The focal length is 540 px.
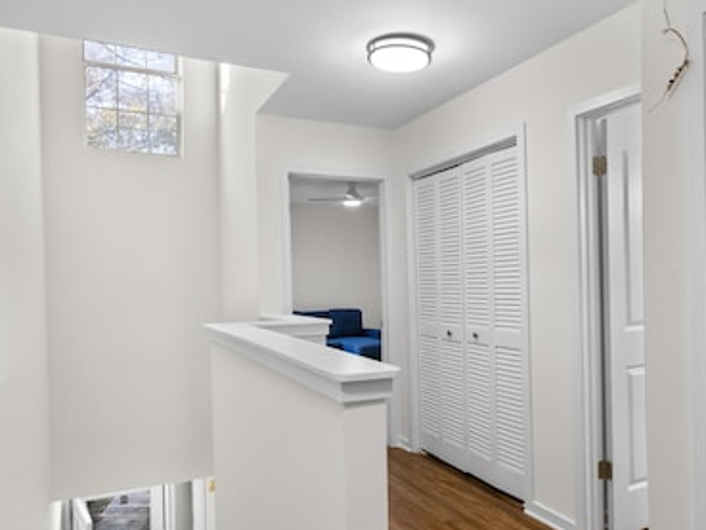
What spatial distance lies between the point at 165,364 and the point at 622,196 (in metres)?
3.77

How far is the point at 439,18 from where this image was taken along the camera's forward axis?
7.99 ft

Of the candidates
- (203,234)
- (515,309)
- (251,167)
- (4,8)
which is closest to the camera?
(4,8)

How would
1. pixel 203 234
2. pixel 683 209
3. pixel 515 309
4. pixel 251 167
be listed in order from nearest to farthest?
pixel 683 209 < pixel 515 309 < pixel 251 167 < pixel 203 234

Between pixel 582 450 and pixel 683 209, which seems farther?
pixel 582 450

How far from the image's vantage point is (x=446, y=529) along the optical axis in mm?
2792

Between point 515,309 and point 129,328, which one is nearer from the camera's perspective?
point 515,309

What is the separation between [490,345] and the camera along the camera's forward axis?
3286mm

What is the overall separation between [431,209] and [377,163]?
650mm

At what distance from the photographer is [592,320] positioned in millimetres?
2597

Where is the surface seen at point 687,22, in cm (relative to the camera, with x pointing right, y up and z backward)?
(101, 73, -160)

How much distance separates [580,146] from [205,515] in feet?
16.8

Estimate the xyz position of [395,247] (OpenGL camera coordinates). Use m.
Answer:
(0.34, 0.13, -4.23)

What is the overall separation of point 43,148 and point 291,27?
271 cm

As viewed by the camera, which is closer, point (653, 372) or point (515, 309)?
point (653, 372)

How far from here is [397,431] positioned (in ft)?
14.0

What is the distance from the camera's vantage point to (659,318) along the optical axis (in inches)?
67.0

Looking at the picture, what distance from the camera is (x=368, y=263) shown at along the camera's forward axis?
7.16 meters

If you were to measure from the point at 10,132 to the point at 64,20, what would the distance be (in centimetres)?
65

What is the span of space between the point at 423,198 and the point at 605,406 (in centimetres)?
195

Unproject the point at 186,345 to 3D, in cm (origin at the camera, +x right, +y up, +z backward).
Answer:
(-143, -70, -474)

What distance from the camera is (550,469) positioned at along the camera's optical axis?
279cm

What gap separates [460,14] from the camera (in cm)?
240
